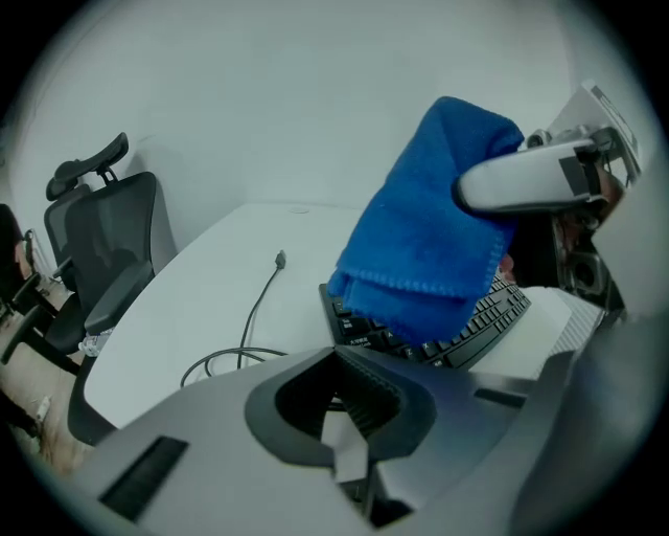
Measured from the camera, the bright blue fleecy cloth near x=429, y=252 is 8.5 cm away.
Measured from the camera, point x=418, y=313 is 8.7 cm away.
Measured from the camera, point x=279, y=206 is 48.1 cm away.
Measured from the camera, point x=302, y=194 is 50.2 cm away.
Measured from the camera, point x=421, y=316 is 8.7 cm away.
Measured from the camera, point x=431, y=237 is 8.5 cm away.
